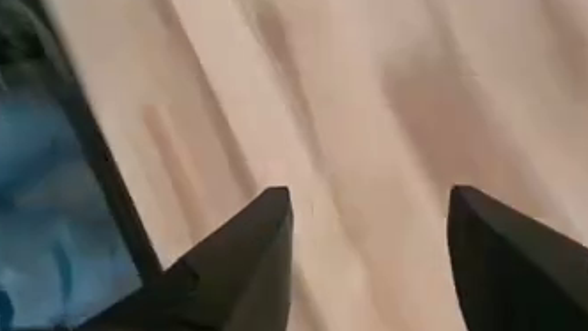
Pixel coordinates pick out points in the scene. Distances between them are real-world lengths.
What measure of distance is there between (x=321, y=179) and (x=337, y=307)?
66 mm

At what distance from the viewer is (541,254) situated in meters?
0.075

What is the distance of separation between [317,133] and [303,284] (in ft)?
0.268

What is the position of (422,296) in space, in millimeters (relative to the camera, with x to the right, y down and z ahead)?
(61, 61, 274)

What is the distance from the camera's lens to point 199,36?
0.320 metres

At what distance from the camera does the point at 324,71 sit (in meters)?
0.280

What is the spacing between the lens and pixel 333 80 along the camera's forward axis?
0.279 m

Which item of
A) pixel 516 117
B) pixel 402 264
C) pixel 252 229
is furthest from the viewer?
pixel 402 264

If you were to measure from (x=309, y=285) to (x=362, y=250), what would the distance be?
0.130 feet

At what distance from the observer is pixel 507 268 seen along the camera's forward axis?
0.079 m

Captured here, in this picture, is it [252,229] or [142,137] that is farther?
[142,137]

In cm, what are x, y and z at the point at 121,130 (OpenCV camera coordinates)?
(-10.8, -2.3, 36.7)

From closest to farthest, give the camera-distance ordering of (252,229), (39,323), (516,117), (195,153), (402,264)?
(252,229) → (516,117) → (402,264) → (195,153) → (39,323)

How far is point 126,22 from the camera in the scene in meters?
0.349

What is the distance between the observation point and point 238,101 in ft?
1.027

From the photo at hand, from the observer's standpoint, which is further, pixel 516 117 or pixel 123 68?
pixel 123 68

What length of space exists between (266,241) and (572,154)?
0.187m

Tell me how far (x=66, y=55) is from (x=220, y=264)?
0.352 metres

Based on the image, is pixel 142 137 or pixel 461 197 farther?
pixel 142 137

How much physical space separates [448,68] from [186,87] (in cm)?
15.5

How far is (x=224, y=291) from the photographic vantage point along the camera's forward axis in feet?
0.220

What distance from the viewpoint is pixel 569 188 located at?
9.01 inches

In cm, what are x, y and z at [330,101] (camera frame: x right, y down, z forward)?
(1.8, -3.2, 28.2)
